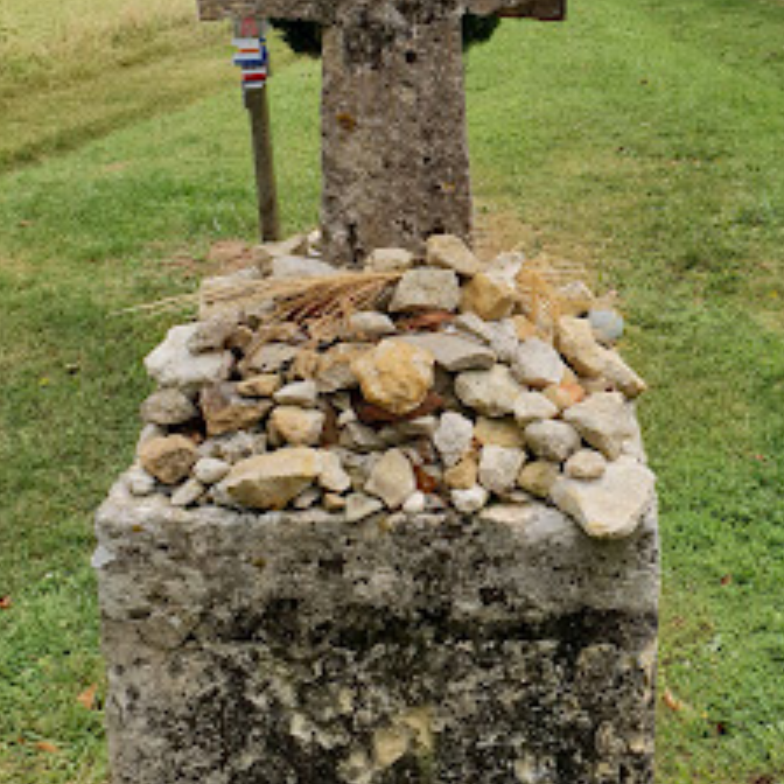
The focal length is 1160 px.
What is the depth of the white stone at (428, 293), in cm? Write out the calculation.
Edge pixels: (392, 294), (460, 292)
Actual span ≈ 17.4 cm
Span in pixels = √((460 - 392)² + (294 - 292)²) = 68 px
Depth = focal length × actual span / span in pixels = 1160 × 17.4 / 68 = 296.8 cm
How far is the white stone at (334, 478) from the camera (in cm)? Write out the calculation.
Edge pixels: (322, 452), (343, 501)
Actual span ≈ 11.8 cm
Span in pixels = √((343 - 322)² + (501 - 452)²) = 53 px
Depth = focal length × actual span / span in pixels = 1160 × 11.8 / 53 = 258.3 cm
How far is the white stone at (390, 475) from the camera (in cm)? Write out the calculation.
Edge pixels: (393, 448), (393, 510)
Actual span ≈ 13.8 cm
Span in pixels = 510 - 448 = 62 px
Depth = focal length × actual span / span in pixels = 1160 × 13.8 / 62 = 258.2 cm
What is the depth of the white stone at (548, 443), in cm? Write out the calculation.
Edge pixels: (523, 441), (580, 441)
Actual span ≈ 13.1 cm
Span in pixels = 580 - 523 = 57 px
Depth = focal length × actual span / span in pixels = 1160 × 13.1 / 57 = 266.6 cm
